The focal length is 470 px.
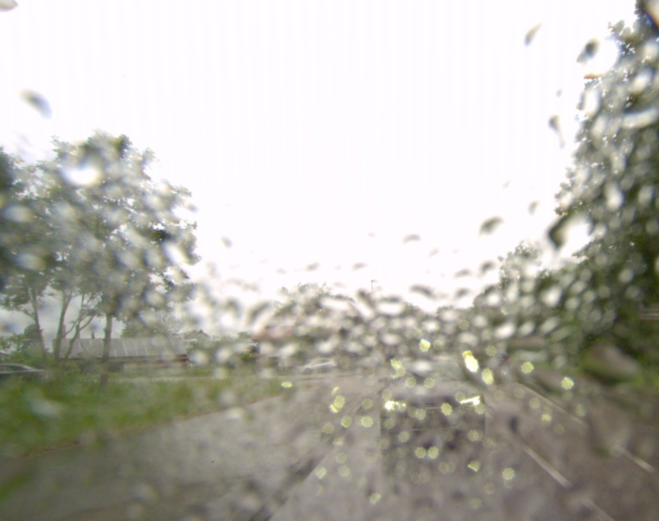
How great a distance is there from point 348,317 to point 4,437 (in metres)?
44.1

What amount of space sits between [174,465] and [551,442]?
5894mm

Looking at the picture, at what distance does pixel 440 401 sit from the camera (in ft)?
23.2

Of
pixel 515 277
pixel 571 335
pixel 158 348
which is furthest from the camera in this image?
pixel 515 277

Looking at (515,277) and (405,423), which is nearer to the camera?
(405,423)

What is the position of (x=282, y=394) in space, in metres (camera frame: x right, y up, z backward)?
(-1.65, -4.96, -17.52)

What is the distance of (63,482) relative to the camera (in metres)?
6.24

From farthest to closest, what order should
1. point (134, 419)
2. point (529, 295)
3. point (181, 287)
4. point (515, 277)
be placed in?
point (515, 277) → point (529, 295) → point (181, 287) → point (134, 419)

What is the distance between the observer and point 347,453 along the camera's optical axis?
7.43 metres

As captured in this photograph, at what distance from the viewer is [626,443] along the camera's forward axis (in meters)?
6.47

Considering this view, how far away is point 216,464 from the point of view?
677 centimetres

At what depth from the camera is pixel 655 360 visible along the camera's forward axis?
17551 mm

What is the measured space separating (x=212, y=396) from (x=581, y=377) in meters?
16.4

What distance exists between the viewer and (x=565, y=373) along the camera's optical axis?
2323 cm

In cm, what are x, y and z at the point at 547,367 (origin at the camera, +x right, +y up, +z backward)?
(1402, -662, -2735)

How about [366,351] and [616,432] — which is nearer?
[616,432]

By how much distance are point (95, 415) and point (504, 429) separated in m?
8.31

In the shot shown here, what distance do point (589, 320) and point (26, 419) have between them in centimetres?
2285

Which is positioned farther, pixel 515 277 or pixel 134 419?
pixel 515 277

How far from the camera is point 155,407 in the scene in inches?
531

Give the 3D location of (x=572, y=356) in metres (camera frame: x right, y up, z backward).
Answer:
(14.95, -5.65, -25.97)

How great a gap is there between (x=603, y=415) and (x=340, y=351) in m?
47.3

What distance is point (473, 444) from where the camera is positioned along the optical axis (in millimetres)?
7371
